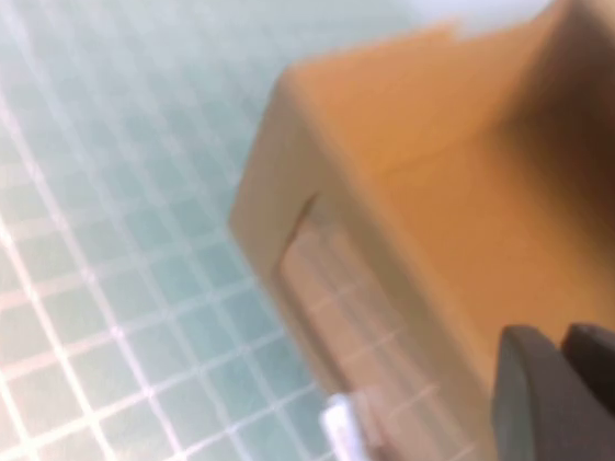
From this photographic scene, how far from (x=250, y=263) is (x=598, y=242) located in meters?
0.267

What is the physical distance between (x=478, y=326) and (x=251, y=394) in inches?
6.70

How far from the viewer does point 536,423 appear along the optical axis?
0.271 feet

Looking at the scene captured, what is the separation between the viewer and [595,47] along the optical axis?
0.436 m

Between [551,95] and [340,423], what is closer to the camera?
[340,423]

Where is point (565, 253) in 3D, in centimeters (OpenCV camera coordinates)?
(18.0, 1.6, 46.8)

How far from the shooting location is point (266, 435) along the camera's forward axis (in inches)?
18.29

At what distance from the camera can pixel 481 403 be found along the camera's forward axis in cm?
25.3

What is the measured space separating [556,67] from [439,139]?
9.2cm

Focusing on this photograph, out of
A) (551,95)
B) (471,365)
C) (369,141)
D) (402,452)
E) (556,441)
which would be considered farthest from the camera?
(551,95)

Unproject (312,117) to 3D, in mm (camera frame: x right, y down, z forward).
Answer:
(2, -46, 273)

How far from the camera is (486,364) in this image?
0.241m

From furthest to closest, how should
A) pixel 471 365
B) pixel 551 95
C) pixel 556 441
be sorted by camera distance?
pixel 551 95, pixel 471 365, pixel 556 441

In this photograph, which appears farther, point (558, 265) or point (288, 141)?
point (558, 265)

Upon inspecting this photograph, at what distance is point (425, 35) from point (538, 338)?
25.5cm

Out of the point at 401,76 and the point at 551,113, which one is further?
the point at 551,113

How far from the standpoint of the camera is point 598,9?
0.414m

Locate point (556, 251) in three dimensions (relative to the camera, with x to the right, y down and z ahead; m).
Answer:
(0.173, 0.015, 0.466)

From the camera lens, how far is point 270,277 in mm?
353

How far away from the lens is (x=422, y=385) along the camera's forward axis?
0.928 feet

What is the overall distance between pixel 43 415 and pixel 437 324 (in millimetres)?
278

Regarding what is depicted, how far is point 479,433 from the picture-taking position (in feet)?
0.860

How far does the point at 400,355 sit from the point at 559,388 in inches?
7.88
